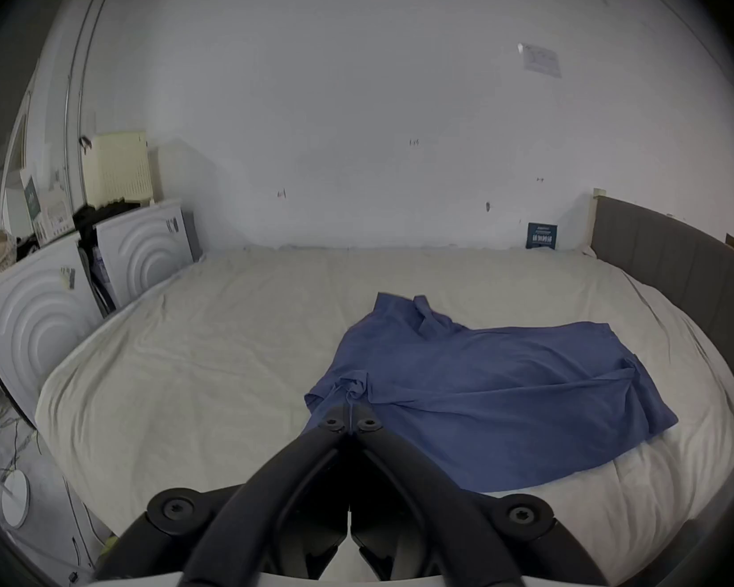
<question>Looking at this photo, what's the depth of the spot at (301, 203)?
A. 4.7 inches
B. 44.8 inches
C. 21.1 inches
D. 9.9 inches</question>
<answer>B</answer>
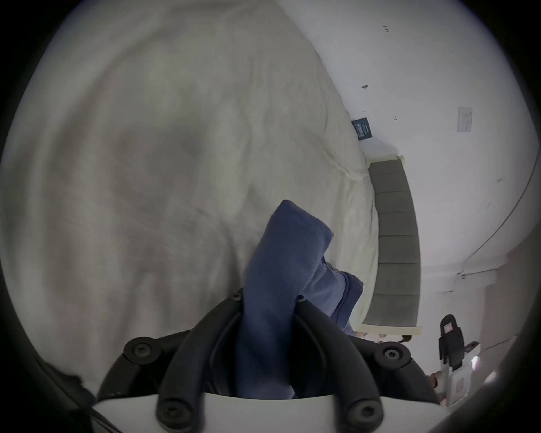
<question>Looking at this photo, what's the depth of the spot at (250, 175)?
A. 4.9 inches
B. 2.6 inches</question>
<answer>A</answer>
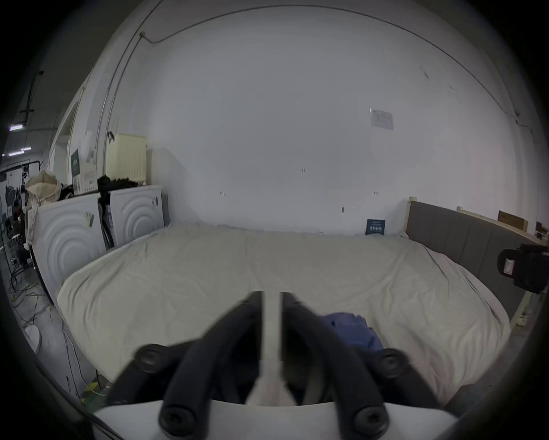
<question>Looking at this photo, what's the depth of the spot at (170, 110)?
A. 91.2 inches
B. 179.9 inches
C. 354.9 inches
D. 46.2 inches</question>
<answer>D</answer>
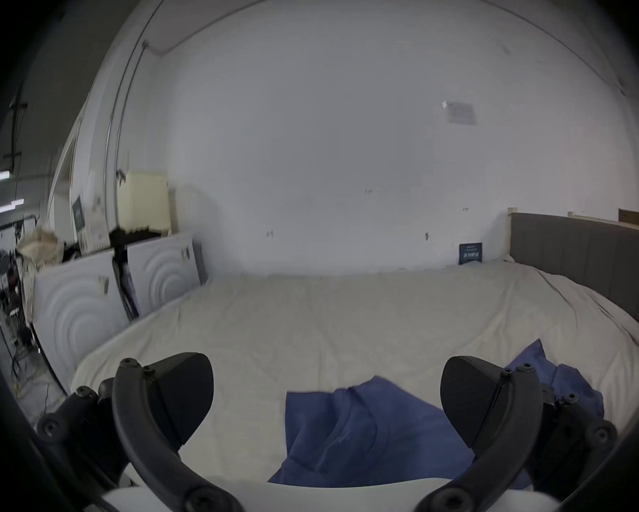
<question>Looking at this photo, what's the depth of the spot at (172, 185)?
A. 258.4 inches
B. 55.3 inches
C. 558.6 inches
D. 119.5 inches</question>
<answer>B</answer>
